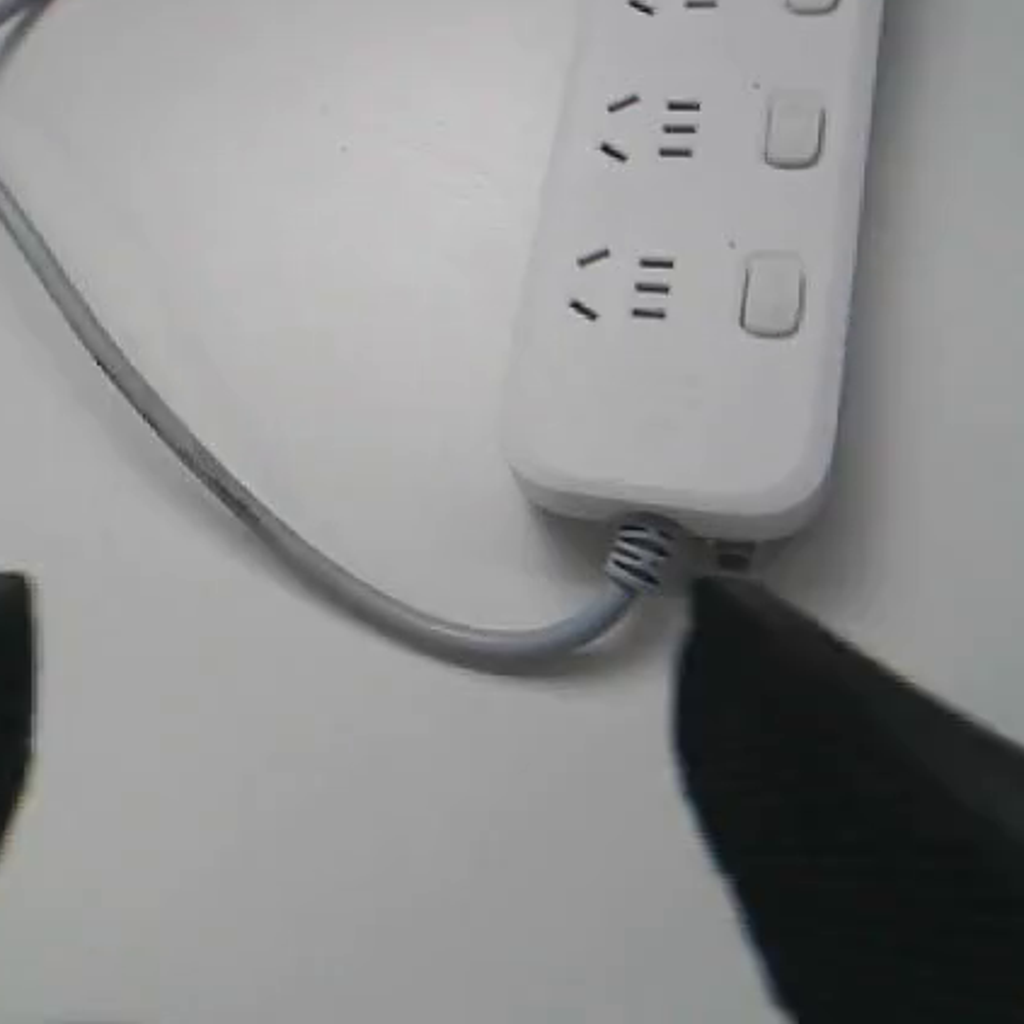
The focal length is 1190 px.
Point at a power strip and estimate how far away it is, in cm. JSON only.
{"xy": [683, 315], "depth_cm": 26.2}
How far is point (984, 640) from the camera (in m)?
0.254
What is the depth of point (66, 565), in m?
0.335
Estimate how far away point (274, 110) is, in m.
0.365
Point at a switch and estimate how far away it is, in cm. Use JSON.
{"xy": [775, 274], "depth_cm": 25.8}
